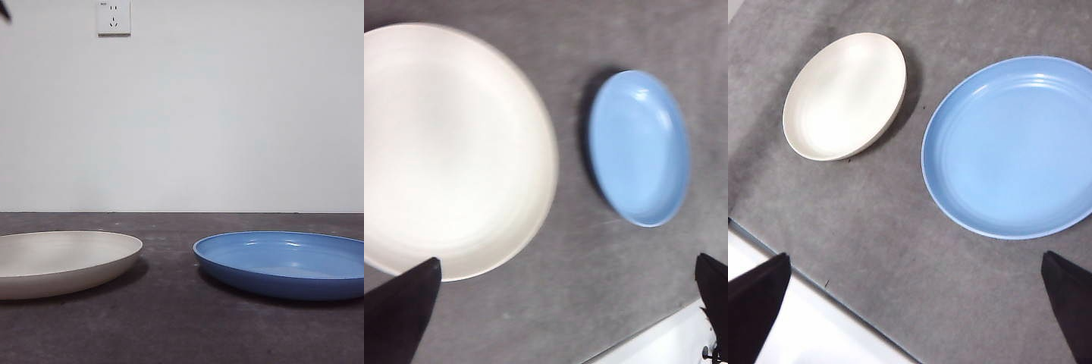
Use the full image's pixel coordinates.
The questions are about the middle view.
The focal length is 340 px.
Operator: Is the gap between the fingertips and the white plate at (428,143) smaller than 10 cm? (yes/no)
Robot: no
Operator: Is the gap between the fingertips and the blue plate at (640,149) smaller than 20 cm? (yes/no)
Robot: no
